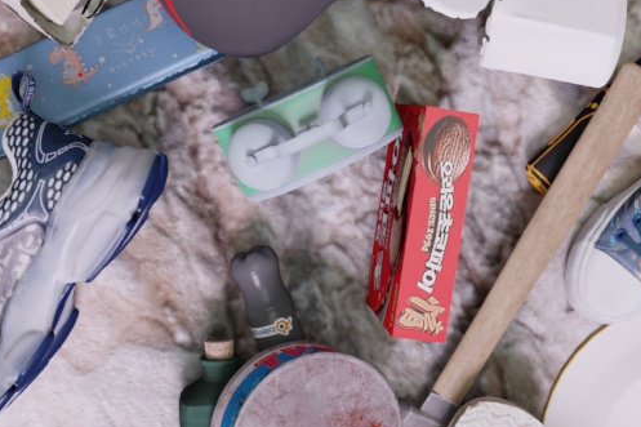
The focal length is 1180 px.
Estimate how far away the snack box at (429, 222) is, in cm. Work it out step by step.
Opposite edges: (437, 107), (402, 338)
True size ≈ 16.5 cm
Size in pixels = √((437 − 402)² + (338 − 107)²) = 234 px
Depth = focal length × true size / size in pixels = 1180 × 16.5 / 234 = 83.2 cm
